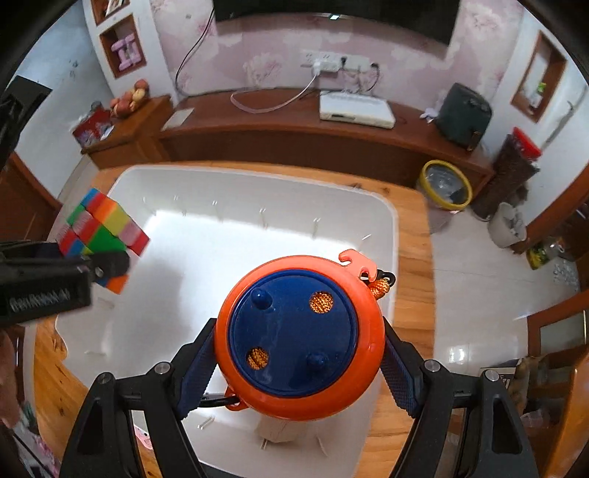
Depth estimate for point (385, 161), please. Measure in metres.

0.91 metres

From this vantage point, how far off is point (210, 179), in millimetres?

207 millimetres

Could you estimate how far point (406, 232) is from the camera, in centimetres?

27 centimetres

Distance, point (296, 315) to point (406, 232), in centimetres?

24 centimetres

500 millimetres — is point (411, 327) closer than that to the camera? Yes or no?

yes

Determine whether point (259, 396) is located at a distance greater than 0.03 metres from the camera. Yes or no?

yes

